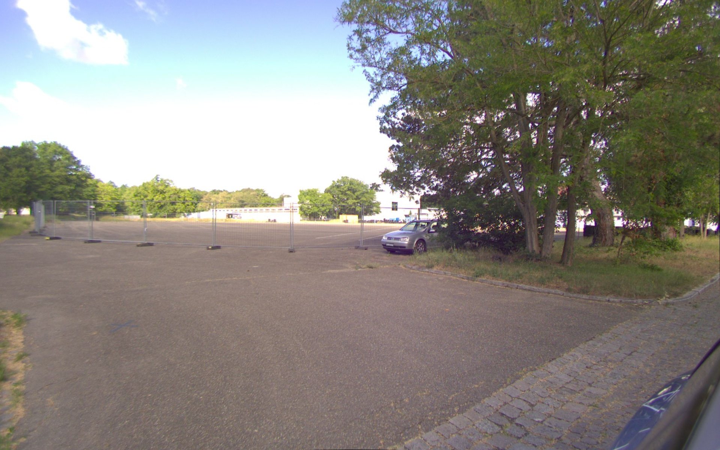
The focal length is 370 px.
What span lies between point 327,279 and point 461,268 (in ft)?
12.5

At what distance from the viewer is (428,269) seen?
35.5ft

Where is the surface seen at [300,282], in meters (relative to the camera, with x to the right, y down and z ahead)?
(-1.24, 1.35, 8.47)

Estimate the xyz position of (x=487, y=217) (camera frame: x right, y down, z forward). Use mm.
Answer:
(4592, -99, 12945)

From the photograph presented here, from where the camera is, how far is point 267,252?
14.7 metres

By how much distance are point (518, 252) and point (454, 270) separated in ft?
8.90

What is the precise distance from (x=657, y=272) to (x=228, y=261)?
11956 mm

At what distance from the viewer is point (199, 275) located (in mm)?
9137

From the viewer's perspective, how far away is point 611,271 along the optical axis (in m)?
9.45

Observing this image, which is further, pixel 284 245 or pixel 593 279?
pixel 284 245

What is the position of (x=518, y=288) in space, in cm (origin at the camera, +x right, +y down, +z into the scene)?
(374, 148, 854)

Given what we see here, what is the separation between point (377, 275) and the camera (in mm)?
9766

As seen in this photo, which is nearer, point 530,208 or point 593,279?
point 593,279

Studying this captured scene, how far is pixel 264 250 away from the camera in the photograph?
15.4 meters

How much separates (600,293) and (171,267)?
1062cm

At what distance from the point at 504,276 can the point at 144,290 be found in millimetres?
7967

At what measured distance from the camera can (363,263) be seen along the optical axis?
12279mm

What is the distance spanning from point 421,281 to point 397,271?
5.64 feet

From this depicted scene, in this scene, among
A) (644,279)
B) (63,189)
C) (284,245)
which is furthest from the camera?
(63,189)

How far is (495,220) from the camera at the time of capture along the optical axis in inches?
474

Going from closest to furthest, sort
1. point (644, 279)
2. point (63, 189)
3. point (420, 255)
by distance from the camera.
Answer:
point (644, 279) → point (420, 255) → point (63, 189)

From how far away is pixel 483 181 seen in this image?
578 inches

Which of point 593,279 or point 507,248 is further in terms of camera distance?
point 507,248
